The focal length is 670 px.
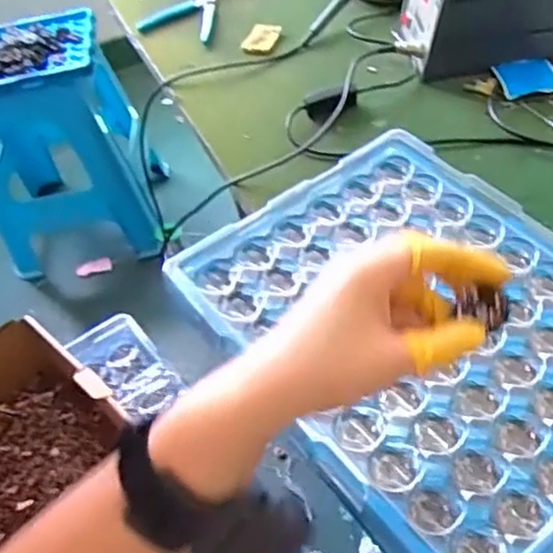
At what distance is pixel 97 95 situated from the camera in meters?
1.65

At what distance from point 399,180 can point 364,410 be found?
25.5 centimetres

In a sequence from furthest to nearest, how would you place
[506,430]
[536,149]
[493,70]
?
[493,70] > [536,149] > [506,430]

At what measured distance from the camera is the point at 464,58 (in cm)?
75.6

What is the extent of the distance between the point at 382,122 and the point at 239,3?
0.36 m

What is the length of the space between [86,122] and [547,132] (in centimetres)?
122.9

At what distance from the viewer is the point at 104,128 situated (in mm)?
1674

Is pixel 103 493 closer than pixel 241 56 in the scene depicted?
Yes

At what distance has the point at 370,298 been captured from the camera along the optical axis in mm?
318

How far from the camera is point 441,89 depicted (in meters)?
0.76

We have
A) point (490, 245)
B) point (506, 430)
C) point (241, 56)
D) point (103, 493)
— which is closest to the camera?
point (103, 493)

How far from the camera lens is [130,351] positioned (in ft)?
2.60

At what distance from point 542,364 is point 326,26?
57.1 cm

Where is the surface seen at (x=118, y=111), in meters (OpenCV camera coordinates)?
(-0.390, -0.414, 1.766)

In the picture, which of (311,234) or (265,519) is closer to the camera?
(265,519)

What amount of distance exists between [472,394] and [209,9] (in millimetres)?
707

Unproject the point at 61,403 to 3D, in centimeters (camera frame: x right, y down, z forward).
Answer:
(-21.4, 12.9, 70.8)

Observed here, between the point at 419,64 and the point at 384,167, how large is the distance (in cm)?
20.2

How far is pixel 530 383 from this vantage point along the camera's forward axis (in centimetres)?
46.1

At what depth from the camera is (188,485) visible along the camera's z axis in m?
0.33

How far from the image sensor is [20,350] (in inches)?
27.99

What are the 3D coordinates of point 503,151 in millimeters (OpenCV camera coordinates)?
(232, -128, 664)

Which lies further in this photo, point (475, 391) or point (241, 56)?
point (241, 56)
